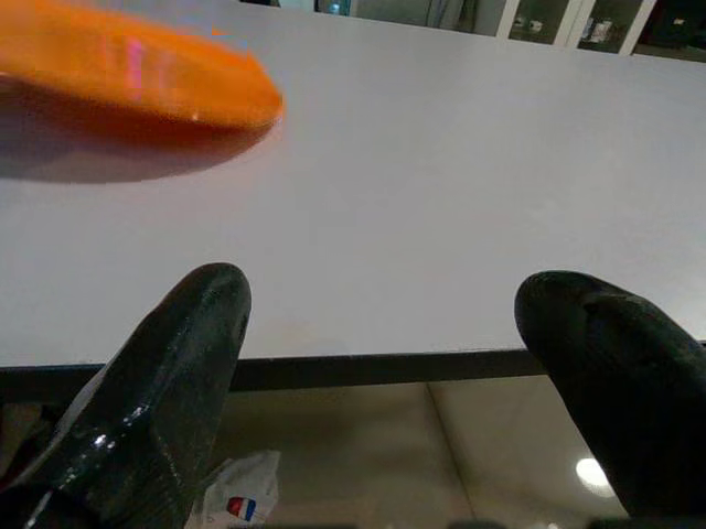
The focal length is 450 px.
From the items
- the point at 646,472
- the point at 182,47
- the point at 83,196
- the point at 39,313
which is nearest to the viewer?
the point at 646,472

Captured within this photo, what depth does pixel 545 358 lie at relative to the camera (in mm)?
94

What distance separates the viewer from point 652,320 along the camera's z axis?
0.07 metres

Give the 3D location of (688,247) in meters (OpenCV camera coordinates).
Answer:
(0.175, -0.007, 0.233)

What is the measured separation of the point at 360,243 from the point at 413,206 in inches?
1.81

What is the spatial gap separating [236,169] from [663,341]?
0.21m

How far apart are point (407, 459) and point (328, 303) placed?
79.3 centimetres

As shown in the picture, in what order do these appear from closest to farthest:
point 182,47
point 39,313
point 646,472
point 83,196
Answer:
point 646,472 < point 39,313 < point 83,196 < point 182,47

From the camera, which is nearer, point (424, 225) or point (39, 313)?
point (39, 313)

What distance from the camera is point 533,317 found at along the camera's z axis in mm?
95

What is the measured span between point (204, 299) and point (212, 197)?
141mm

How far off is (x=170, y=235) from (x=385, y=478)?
2.528 feet

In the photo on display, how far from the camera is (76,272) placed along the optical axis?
0.514ft

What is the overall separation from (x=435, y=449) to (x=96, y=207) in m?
0.84

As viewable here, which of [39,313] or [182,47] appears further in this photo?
[182,47]

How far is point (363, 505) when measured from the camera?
0.78 m

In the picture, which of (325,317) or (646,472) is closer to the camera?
(646,472)

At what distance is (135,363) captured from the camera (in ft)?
0.21

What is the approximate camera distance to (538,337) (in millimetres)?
95

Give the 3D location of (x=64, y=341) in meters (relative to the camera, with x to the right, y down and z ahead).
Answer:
(-0.086, 0.024, 0.133)

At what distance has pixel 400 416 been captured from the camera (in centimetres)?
93.5

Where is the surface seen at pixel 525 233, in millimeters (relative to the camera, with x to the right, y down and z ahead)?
(85, -14, 223)

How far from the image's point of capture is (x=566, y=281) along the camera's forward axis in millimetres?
84
